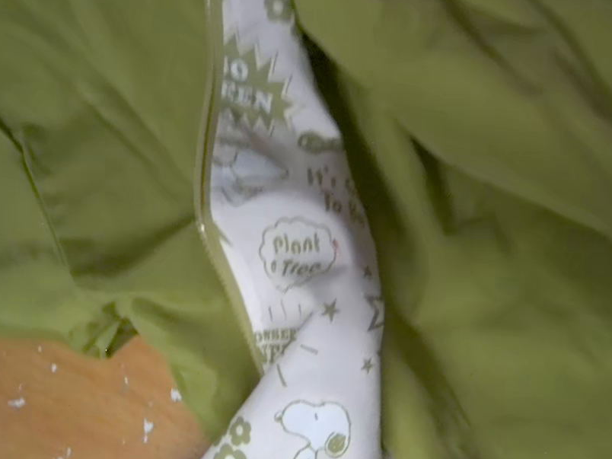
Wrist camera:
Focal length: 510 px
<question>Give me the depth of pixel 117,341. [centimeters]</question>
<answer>30.1 cm</answer>
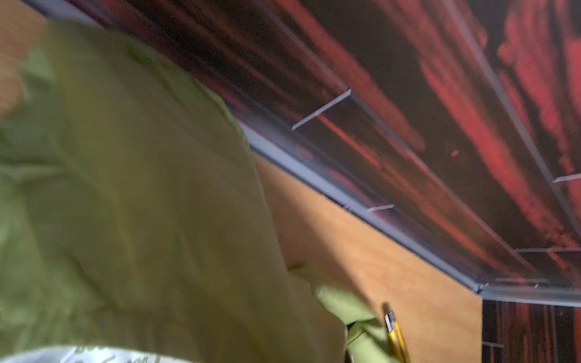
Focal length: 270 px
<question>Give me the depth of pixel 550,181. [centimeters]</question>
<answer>28.3 cm</answer>
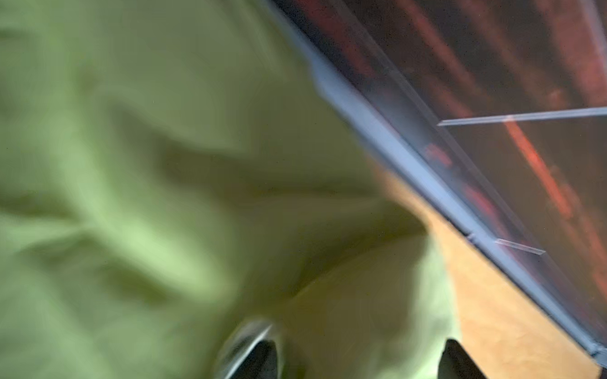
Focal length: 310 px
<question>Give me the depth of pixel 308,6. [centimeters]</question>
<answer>18.7 cm</answer>
